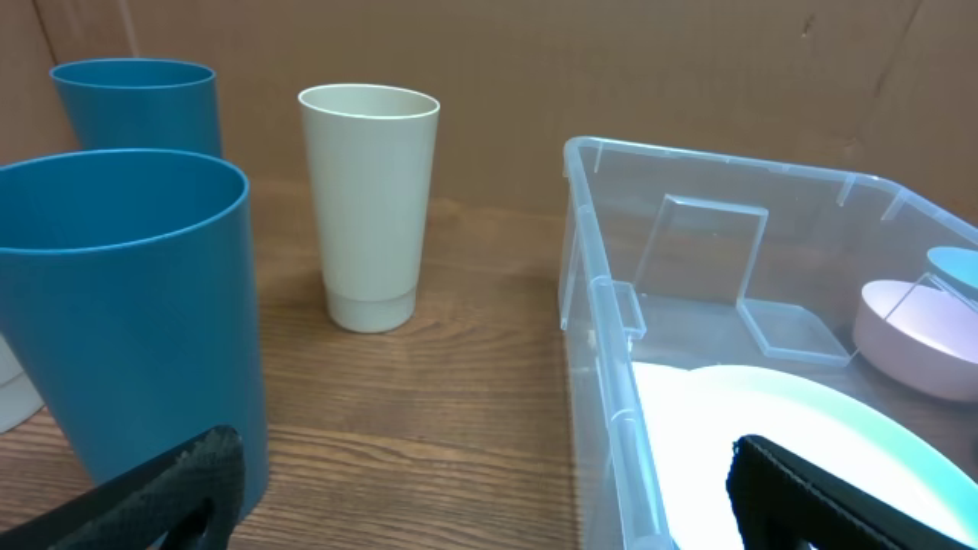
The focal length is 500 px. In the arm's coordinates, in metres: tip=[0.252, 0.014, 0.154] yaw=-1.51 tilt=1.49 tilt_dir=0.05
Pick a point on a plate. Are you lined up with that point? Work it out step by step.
Plate: pixel (718, 404)
Where the gripper would land if it went straight down: below the image
Error right in the image ~ 0.164 m
Error up in the image ~ 0.165 m
Image right, in the arm's axes = (cos(yaw), sin(yaw)) = (cos(-1.51), sin(-1.51)) = (0.061, -0.998)
Image up, in the arm's axes = (-sin(yaw), cos(yaw)) = (0.998, 0.061)
Move = error right * image right + error up * image up = 0.164 * (0.061, -0.998) + 0.165 * (0.998, 0.061) = (0.175, -0.154) m
Target = tip + move = (0.252, 0.014) + (0.175, -0.154) = (0.427, -0.140) m
Length of the move = sqrt(0.175**2 + (-0.154)**2) = 0.233 m
Lined up (within 0.02 m)? 0.233 >= 0.02, so no
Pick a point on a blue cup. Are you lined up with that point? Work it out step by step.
Blue cup: pixel (141, 101)
Where the gripper would land if it went straight down: below the image
Error right in the image ~ -0.207 m
Error up in the image ~ 0.237 m
Image right, in the arm's axes = (cos(yaw), sin(yaw)) = (cos(-1.51), sin(-1.51)) = (0.061, -0.998)
Image up, in the arm's axes = (-sin(yaw), cos(yaw)) = (0.998, 0.061)
Move = error right * image right + error up * image up = -0.207 * (0.061, -0.998) + 0.237 * (0.998, 0.061) = (0.224, 0.221) m
Target = tip + move = (0.252, 0.014) + (0.224, 0.221) = (0.476, 0.235) m
Length of the move = sqrt(0.224**2 + 0.221**2) = 0.315 m
Lined up (within 0.02 m)? 0.315 >= 0.02, so no
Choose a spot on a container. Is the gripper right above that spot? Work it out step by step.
Container: pixel (728, 249)
Where the gripper would land if it went straight down: below the image
Error right in the image ~ 0.226 m
Error up in the image ~ 0.327 m
Image right, in the arm's axes = (cos(yaw), sin(yaw)) = (cos(-1.51), sin(-1.51)) = (0.061, -0.998)
Image up, in the arm's axes = (-sin(yaw), cos(yaw)) = (0.998, 0.061)
Move = error right * image right + error up * image up = 0.226 * (0.061, -0.998) + 0.327 * (0.998, 0.061) = (0.340, -0.206) m
Target = tip + move = (0.252, 0.014) + (0.340, -0.206) = (0.592, -0.192) m
Length of the move = sqrt(0.340**2 + (-0.206)**2) = 0.398 m
Lined up (within 0.02 m)? 0.398 >= 0.02, so no
